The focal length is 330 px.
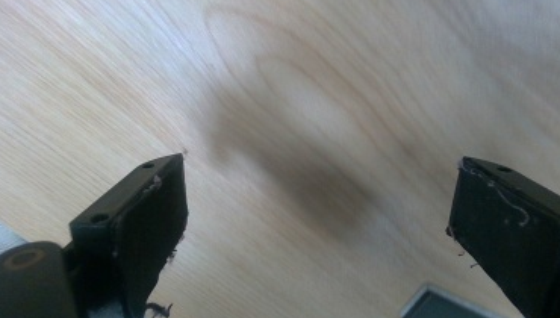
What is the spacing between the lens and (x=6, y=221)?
141mm

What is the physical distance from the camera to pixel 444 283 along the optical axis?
0.132 metres

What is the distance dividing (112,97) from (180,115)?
25mm

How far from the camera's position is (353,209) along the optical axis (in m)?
0.123

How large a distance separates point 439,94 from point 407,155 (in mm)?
22

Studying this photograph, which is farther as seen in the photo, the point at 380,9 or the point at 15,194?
the point at 15,194

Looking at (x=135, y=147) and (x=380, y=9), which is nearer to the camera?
(x=380, y=9)

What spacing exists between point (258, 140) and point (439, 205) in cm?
7.0

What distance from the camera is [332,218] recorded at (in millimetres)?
126

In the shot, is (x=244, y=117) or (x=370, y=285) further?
(x=370, y=285)

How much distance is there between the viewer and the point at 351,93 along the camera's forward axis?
0.354 feet

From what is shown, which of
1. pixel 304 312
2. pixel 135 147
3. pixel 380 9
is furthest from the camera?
pixel 304 312

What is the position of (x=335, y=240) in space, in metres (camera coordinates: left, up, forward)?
(-0.022, -0.032, 0.129)

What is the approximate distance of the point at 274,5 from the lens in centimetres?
10.0

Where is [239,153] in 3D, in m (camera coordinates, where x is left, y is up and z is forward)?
(0.014, 0.002, 0.120)

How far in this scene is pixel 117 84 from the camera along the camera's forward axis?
0.375ft

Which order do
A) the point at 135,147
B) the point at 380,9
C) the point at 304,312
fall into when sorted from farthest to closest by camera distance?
the point at 304,312 > the point at 135,147 > the point at 380,9

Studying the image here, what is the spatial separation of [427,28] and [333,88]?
33 millimetres

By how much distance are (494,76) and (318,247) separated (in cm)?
8.6

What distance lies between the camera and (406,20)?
3.87 inches

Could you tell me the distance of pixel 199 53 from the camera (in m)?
0.108

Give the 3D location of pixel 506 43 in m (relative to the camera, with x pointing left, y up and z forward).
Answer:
(-0.069, 0.035, 0.098)

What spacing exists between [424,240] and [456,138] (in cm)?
4.1
